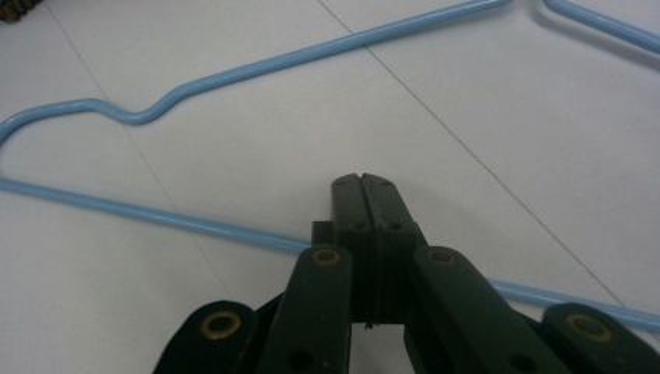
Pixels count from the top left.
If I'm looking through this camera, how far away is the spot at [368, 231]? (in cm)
7.3 centimeters, roughly.

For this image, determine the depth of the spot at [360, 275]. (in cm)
Roughly 7.4 centimeters from the viewpoint.

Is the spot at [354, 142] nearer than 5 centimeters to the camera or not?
no

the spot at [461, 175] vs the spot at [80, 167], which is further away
Probably the spot at [80, 167].

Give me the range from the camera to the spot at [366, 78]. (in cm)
Looks like 12.3 centimeters.

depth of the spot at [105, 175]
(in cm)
Roughly 13.0 centimeters.

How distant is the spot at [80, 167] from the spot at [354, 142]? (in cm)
Estimated: 10.8 centimeters.

